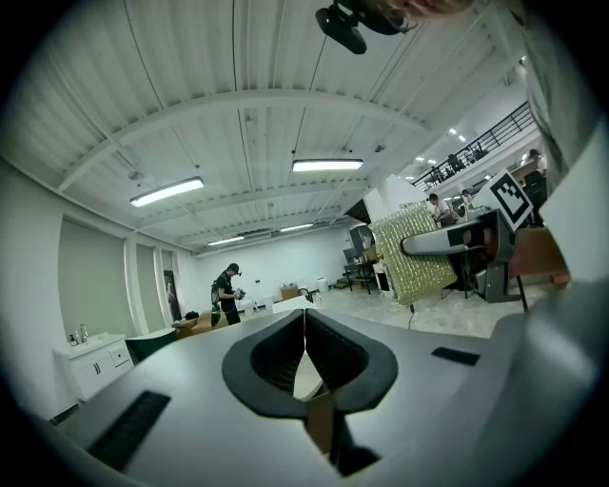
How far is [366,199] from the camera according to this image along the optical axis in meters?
4.009

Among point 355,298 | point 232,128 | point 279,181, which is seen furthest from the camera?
point 355,298

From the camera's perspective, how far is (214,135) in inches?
51.13

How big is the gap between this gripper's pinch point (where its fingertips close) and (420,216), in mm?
182

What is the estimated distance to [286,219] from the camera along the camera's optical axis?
4613mm

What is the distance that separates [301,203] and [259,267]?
2.963 metres

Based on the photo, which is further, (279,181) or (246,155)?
(279,181)

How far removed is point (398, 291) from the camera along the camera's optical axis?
0.173 m

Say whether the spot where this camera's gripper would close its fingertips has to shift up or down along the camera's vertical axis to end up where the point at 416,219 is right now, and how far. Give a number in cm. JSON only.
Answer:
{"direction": "up", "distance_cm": 8.3}

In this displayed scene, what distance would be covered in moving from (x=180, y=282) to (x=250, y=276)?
2445 mm

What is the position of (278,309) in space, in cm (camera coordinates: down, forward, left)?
(133.4, 261.5, 49.9)

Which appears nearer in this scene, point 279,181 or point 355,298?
point 279,181

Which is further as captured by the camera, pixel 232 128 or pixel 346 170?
pixel 346 170

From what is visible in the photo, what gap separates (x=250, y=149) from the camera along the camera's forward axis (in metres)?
1.710

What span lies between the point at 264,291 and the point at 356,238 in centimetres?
395.8

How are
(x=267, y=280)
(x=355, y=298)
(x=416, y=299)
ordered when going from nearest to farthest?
(x=416, y=299), (x=355, y=298), (x=267, y=280)

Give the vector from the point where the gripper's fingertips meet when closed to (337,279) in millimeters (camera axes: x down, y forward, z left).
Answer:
(1562, 5772, -1395)

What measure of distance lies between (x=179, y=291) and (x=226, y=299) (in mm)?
2784

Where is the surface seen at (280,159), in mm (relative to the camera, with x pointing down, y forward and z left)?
(-1284, 2066, 374)

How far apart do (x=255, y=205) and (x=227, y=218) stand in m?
0.888

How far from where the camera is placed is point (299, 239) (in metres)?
5.817

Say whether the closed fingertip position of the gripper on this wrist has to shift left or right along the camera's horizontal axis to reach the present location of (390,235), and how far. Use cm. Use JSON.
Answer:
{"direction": "right", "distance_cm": 11.4}

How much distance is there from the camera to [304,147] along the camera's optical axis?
195.0cm

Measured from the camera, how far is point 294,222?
4.749 meters

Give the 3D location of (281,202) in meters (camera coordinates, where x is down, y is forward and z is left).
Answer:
(-0.998, 3.585, 0.586)

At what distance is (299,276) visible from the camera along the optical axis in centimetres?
556.8

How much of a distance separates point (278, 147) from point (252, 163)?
0.464 metres
